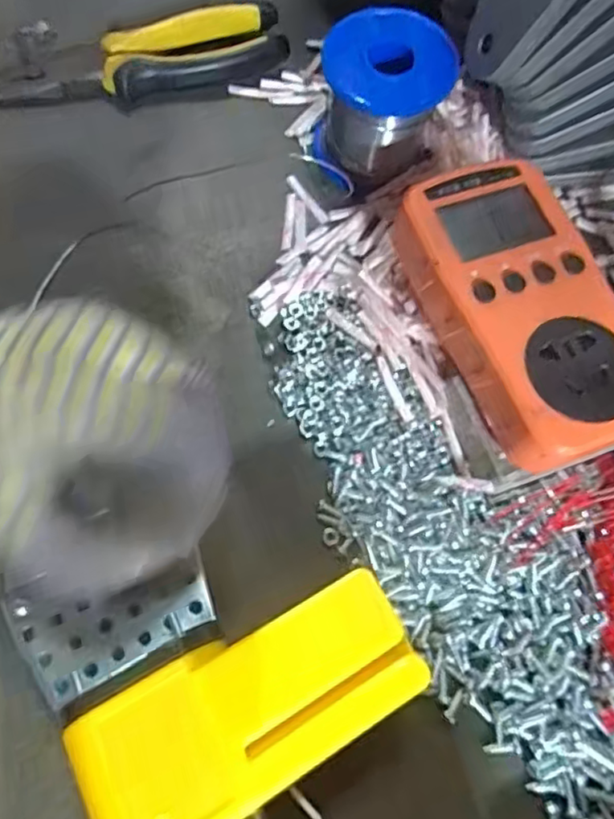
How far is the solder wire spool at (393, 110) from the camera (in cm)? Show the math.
Endpoints: (370, 7), (370, 192)
Physical span: about 9.2 cm
Apparent span = 192 - 7 = 185 px
Focal length: about 610 px
Depth = focal length * physical span / apparent span = 610 * 9.2 / 185 = 30.3 cm
